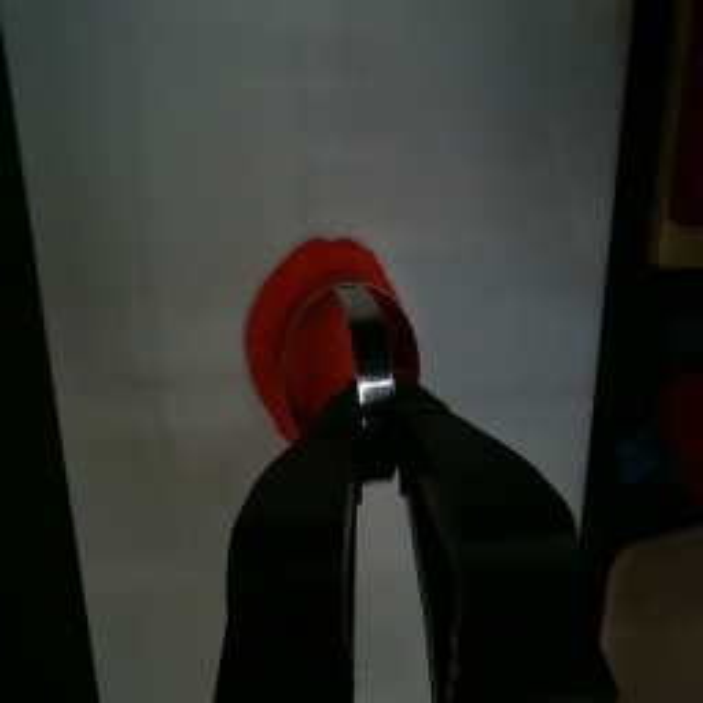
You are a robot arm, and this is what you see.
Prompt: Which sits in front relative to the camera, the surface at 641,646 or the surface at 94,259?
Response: surface at 94,259

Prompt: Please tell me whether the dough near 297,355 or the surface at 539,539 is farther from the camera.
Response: dough near 297,355

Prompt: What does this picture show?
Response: A black two-fingered gripper holds a round metal cutter by its handle over a flattened red piece of dough-like material on a white surface.

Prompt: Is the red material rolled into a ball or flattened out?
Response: Flattened out

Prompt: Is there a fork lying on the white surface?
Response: No, there isn't.

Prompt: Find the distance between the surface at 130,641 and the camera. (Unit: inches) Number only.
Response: 8.4

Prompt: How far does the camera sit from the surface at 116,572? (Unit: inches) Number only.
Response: 8.1

